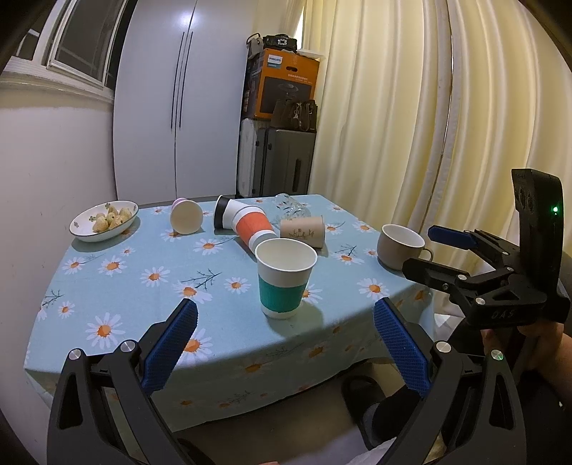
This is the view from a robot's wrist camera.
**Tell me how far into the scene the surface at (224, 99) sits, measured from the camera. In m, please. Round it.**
1.37 meters

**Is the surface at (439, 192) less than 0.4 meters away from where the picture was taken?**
no

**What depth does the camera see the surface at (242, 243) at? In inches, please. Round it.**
18 inches

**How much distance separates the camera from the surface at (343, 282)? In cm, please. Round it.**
37 centimeters

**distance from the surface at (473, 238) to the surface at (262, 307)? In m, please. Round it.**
0.28 meters

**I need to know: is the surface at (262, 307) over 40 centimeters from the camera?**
no

